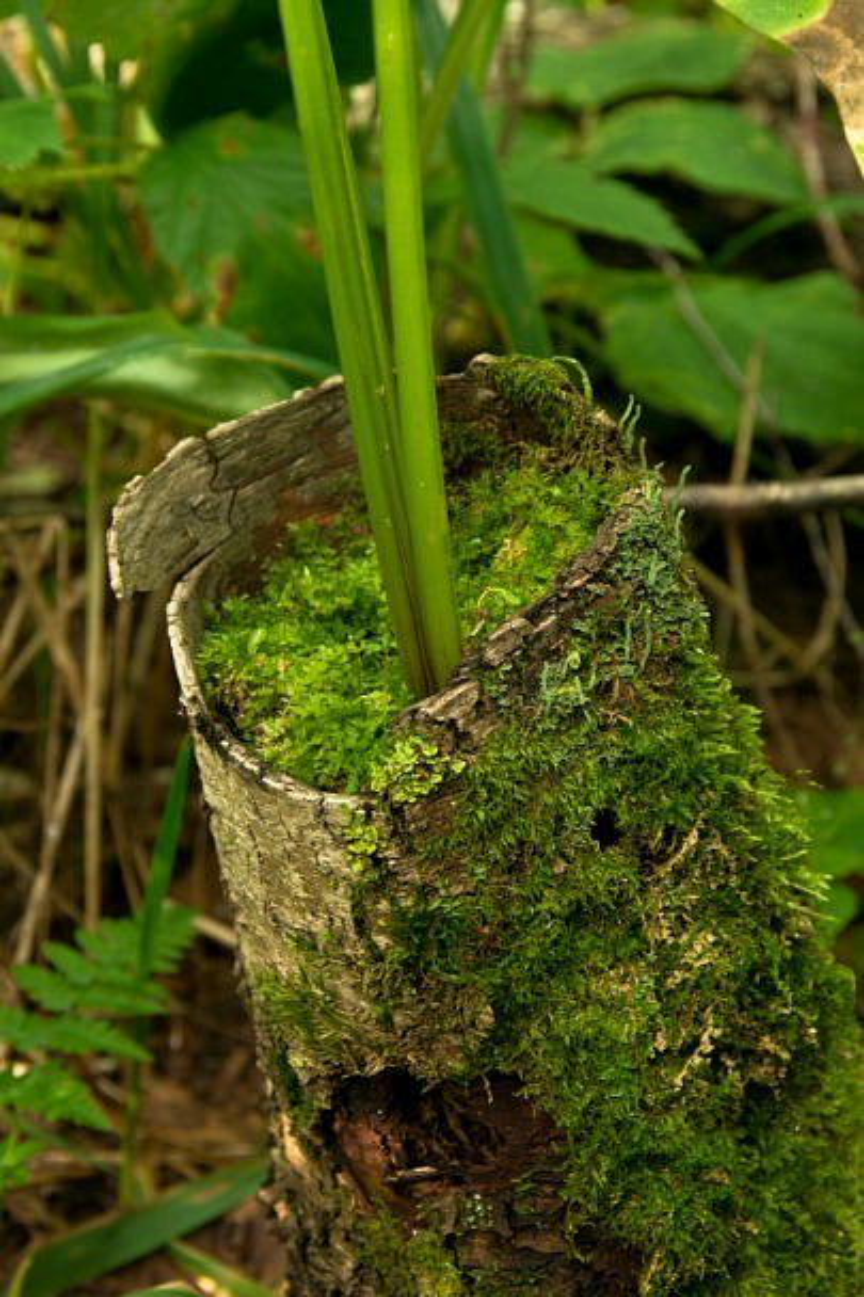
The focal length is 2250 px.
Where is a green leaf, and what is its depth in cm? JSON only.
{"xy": [696, 148], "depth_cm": 86.3}
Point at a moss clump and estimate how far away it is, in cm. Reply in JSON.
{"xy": [344, 634], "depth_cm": 51.1}
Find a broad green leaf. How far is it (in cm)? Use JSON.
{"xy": [242, 229], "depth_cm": 65.3}
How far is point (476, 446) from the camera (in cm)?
52.1
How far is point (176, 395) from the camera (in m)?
0.63
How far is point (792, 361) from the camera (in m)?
0.84
